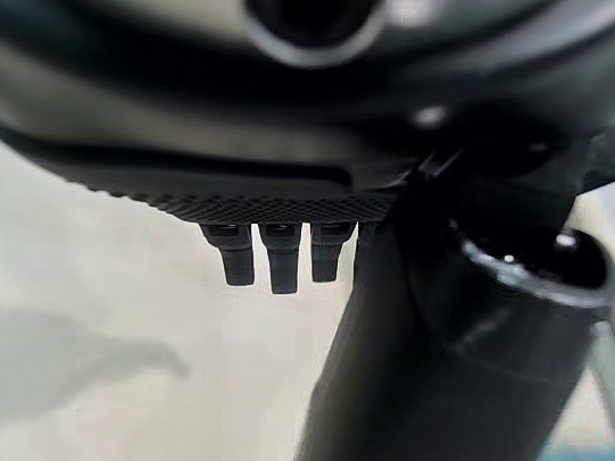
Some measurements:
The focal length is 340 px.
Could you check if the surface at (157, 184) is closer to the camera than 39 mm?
no
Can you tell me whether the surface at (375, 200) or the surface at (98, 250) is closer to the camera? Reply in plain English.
From the camera's viewpoint, the closer of the surface at (375, 200) and the surface at (98, 250) is the surface at (375, 200).
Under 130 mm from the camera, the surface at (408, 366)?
yes
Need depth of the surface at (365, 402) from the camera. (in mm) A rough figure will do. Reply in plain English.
The distance between the lens and the surface at (365, 402) is 68 mm.
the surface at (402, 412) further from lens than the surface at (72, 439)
no
